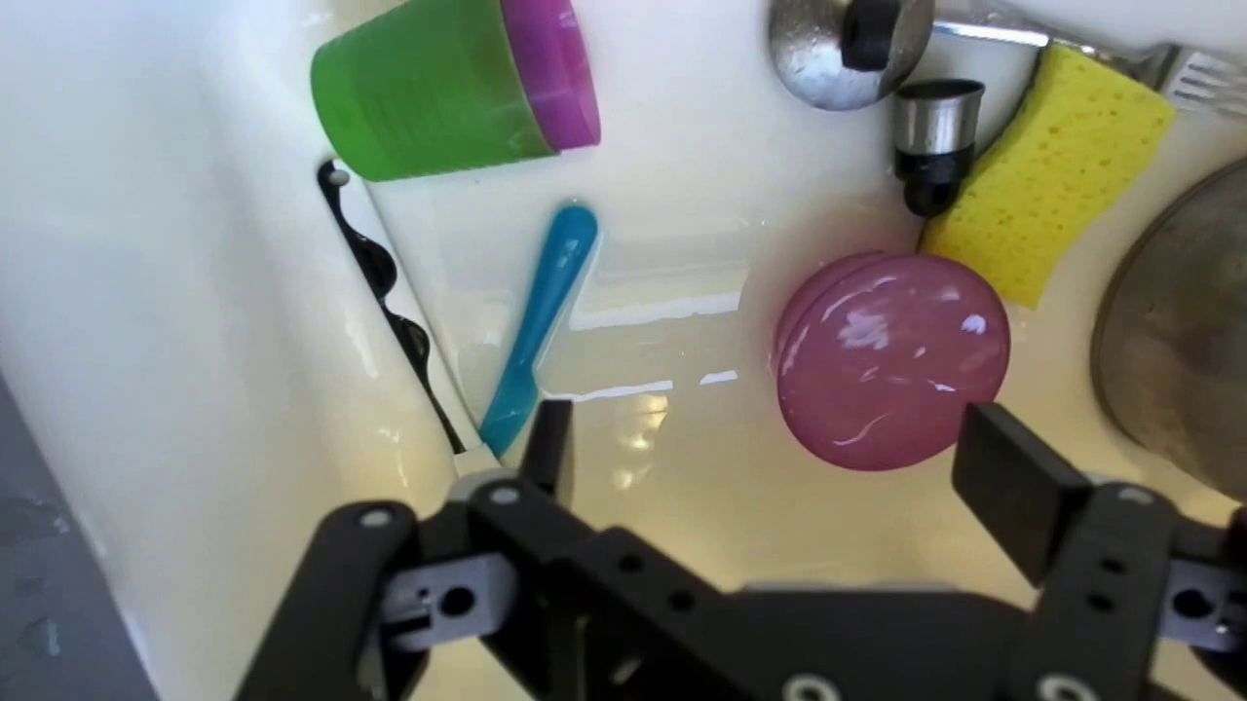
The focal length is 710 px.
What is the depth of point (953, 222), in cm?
35.9
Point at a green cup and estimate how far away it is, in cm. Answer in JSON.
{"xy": [433, 93], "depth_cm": 26.7}
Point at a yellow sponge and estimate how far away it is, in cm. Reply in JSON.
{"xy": [1052, 175], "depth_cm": 35.3}
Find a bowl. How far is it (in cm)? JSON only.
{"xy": [890, 360], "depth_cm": 35.4}
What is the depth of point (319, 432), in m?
0.36
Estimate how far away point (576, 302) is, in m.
0.38
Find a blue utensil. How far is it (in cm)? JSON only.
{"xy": [541, 321], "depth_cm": 37.5}
